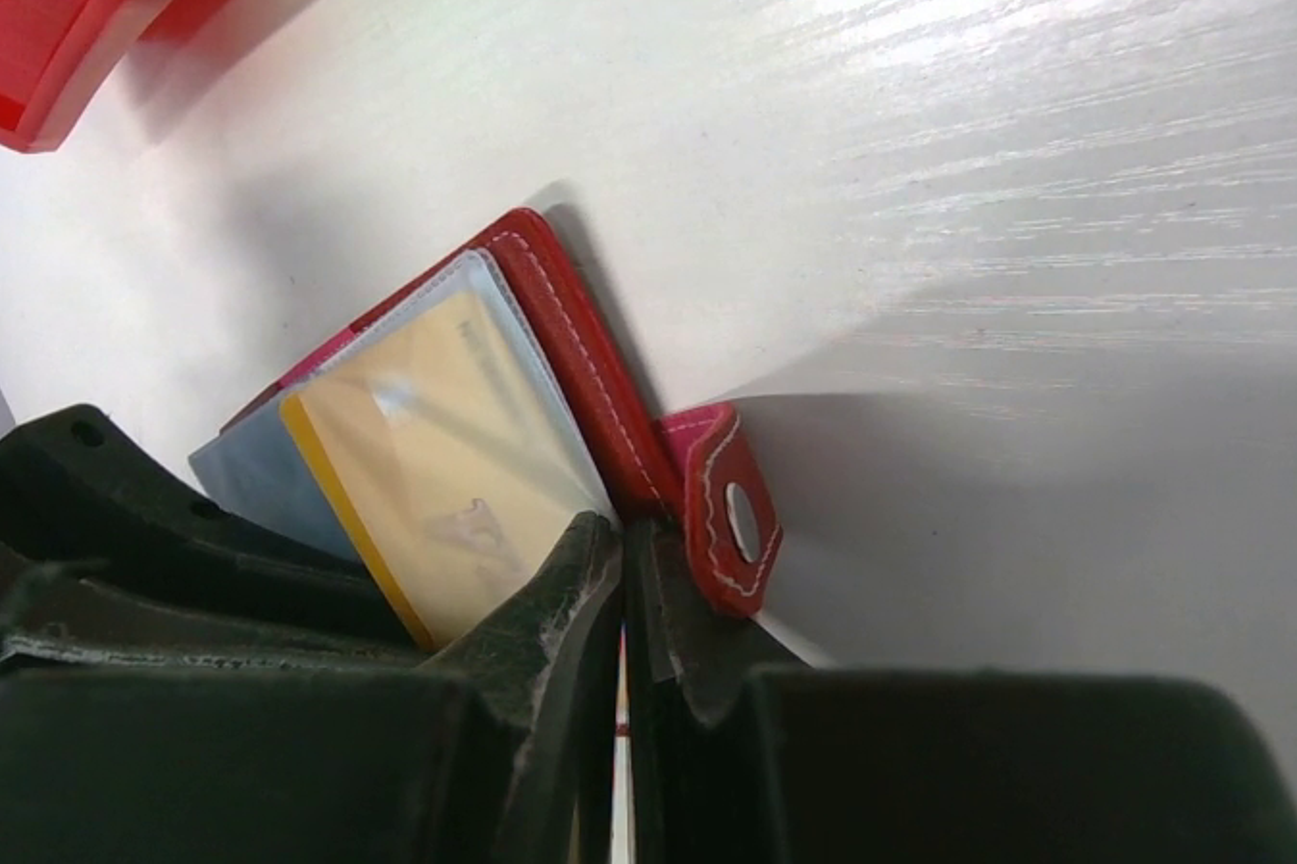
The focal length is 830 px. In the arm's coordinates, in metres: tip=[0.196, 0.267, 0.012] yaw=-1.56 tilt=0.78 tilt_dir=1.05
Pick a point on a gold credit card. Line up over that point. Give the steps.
Gold credit card: at (451, 470)
Spot straight below the gripper: (626, 535)
Offset right in the picture ~ -0.035 m
Offset up in the picture ~ 0.004 m
Picture right, in the arm's axes = (cos(yaw), sin(yaw)) = (cos(-1.56), sin(-1.56)) = (0.011, -1.000)
Picture up, in the arm's axes = (-sin(yaw), cos(yaw)) = (1.000, 0.011)
Move = offset right * picture right + offset up * picture up = -0.035 * (0.011, -1.000) + 0.004 * (1.000, 0.011) = (0.004, 0.035) m
Goal = tip + move = (0.196, 0.267) + (0.004, 0.035) = (0.200, 0.302) m
Length of the move = sqrt(0.004**2 + 0.035**2) = 0.035 m
Lined up before the move (within 0.02 m)? 0.035 >= 0.02, so no
